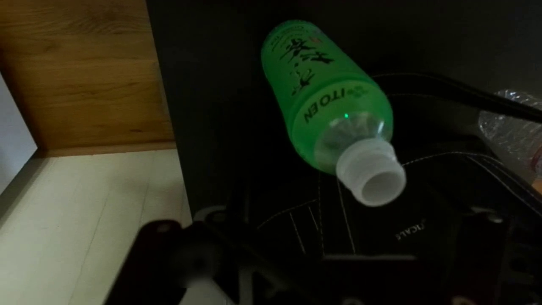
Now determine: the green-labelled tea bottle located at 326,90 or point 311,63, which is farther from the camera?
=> Point 311,63 is the farther one.
